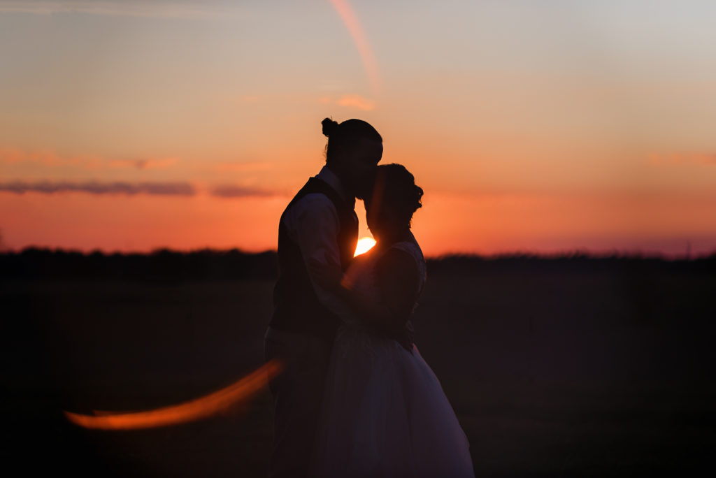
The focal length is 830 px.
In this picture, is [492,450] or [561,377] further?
[561,377]

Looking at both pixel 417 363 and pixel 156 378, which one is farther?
pixel 156 378

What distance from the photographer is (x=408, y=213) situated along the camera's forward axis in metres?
4.66

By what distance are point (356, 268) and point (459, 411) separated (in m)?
7.87

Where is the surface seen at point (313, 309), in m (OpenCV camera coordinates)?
(-0.23, 0.37, 4.31)

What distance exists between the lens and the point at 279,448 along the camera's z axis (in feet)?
14.1

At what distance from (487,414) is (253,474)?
4832 millimetres

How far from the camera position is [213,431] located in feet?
32.6

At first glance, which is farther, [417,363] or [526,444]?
[526,444]

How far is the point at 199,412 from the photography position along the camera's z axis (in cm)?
1167

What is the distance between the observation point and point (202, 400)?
13.5 m

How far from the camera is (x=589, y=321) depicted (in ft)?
115

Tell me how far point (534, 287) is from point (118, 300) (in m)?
26.8

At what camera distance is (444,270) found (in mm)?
67062

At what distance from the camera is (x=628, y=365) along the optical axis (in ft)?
69.5

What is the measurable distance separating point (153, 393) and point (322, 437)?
10574 mm

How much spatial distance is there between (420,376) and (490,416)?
729 cm

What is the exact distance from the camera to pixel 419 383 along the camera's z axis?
4.55 metres

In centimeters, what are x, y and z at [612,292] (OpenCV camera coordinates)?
(1520, 319, 4969)

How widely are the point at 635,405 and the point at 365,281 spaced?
1026 centimetres

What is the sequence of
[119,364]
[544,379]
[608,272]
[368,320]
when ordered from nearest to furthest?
1. [368,320]
2. [544,379]
3. [119,364]
4. [608,272]

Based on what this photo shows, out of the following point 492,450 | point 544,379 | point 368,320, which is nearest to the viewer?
point 368,320

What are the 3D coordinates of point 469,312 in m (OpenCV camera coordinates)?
(4.95, 3.27, 36.97)
